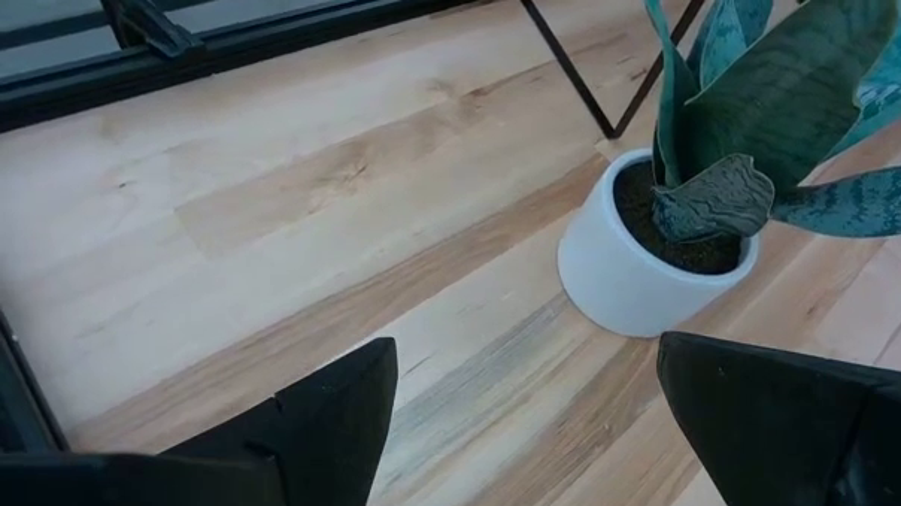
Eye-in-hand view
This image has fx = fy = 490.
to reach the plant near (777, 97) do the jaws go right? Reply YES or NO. YES
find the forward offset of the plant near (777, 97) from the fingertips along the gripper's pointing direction 2.2 in
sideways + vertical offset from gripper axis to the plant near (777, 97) 3.1 in to the right / 2.2 in up
